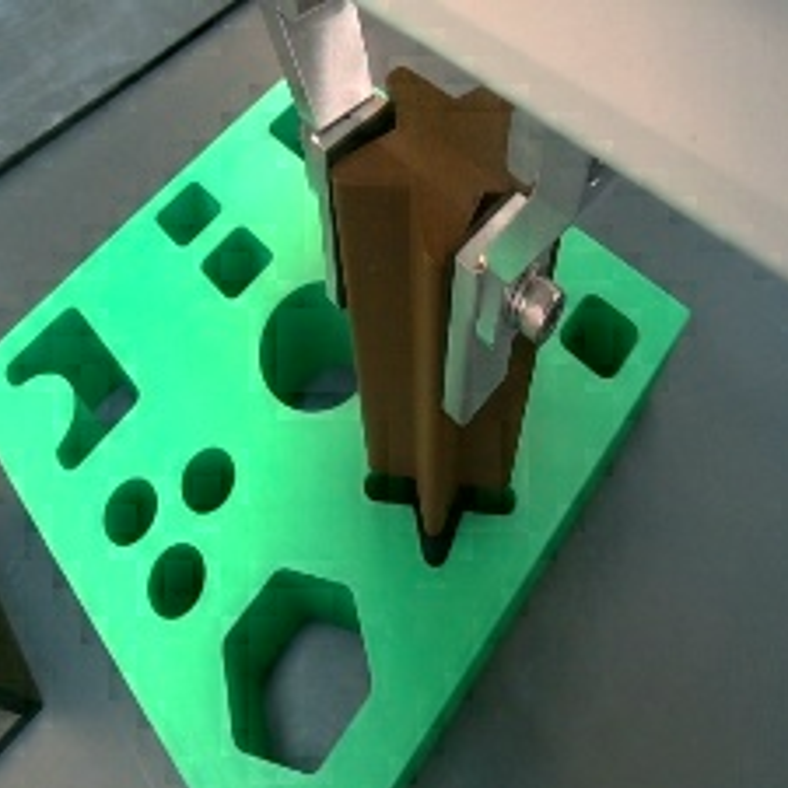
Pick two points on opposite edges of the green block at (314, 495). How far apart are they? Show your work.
Physical size ≈ 23.5 cm
Edges: (33, 315), (505, 618)
Size in the image = √((505 − 33)² + (618 − 315)²) = 561 px
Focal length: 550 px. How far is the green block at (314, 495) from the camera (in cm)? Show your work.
Depth = focal length × physical size ÷ size in the image = 550 × 23.5 ÷ 561 = 23.0 cm
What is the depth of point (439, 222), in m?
0.121
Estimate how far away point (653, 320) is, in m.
0.226
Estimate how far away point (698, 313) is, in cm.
28.5
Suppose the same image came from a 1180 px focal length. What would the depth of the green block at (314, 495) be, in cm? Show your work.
Depth = focal length × physical size ÷ size in the image = 1180 × 23.5 ÷ 561 = 49.4 cm
